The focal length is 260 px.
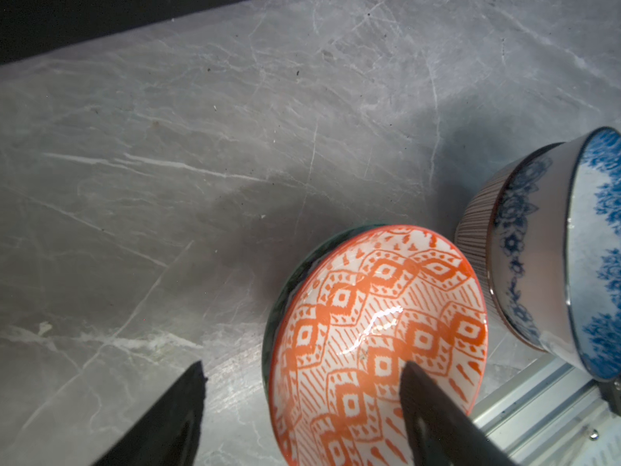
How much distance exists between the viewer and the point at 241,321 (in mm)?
172

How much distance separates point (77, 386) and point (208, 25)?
21.7 cm

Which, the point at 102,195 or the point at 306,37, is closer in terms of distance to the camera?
the point at 102,195

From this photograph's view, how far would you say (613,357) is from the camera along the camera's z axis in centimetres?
14.9

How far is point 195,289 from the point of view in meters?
0.164

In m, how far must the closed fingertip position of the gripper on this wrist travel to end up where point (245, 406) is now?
0.107

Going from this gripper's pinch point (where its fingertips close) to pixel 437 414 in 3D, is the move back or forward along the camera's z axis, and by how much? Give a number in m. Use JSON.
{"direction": "back", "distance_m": 0.019}

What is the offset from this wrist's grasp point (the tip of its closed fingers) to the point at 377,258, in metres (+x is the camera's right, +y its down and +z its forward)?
(0.035, -0.038, 0.029)

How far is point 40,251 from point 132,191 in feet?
0.189

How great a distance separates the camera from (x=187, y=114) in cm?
15.8

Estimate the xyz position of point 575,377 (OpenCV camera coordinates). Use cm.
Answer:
(24.3, 12.4, 24.7)

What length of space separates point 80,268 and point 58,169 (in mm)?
54

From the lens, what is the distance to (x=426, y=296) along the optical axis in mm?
140

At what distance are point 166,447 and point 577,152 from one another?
0.183 meters

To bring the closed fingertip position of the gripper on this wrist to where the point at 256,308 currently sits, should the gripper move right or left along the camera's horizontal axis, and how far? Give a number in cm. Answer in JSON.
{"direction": "left", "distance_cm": 3.3}

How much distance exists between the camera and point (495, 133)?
0.698ft

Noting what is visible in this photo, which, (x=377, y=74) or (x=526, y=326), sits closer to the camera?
(x=526, y=326)

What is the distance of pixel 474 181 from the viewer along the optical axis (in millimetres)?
210

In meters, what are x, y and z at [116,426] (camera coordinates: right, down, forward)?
(-0.118, 0.110, 0.157)

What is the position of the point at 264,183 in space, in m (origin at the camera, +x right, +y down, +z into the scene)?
(-0.030, -0.030, 0.171)

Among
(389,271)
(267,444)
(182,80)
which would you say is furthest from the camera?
(267,444)

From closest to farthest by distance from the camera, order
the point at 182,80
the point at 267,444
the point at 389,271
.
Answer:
the point at 389,271 < the point at 182,80 < the point at 267,444

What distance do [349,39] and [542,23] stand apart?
17.4 cm

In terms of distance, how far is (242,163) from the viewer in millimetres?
167

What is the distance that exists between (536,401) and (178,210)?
1.077ft

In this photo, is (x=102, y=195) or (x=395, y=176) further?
(x=395, y=176)

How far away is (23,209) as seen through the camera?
140 millimetres
